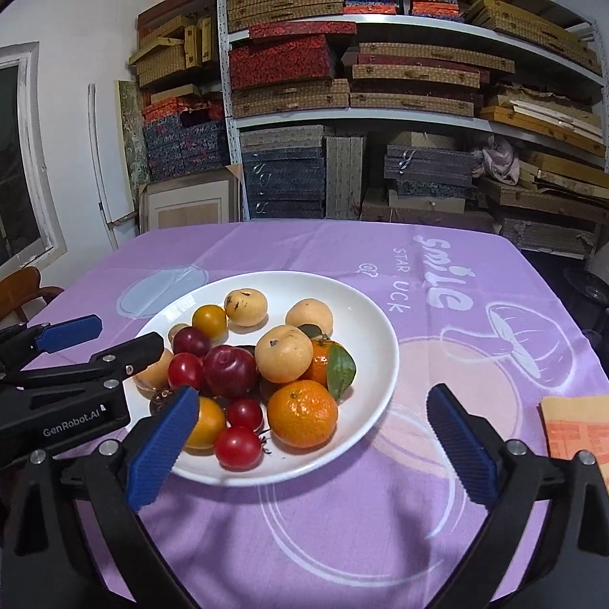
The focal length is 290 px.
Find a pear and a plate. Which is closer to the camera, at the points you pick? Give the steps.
Pear: pixel (284, 360), depth ≈ 18.7 cm
Plate: pixel (373, 328), depth ≈ 26.5 cm
Compare the depths: 18.7 < 26.5
Closer: pear
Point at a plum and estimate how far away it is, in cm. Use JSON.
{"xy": [191, 341], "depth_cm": 23.1}
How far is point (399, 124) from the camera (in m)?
1.073
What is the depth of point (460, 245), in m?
0.489
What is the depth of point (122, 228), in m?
1.311
